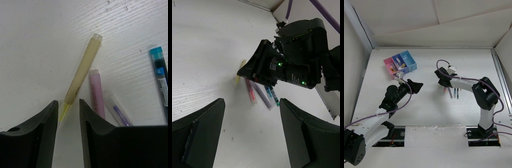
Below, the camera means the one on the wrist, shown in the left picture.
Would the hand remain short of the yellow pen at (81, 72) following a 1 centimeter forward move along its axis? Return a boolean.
true
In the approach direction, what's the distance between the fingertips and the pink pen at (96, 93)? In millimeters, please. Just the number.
7
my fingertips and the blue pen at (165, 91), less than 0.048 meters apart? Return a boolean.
false
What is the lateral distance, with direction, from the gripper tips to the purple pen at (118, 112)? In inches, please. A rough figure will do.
right 2
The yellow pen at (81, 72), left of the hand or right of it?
right
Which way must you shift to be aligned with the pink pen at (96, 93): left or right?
right
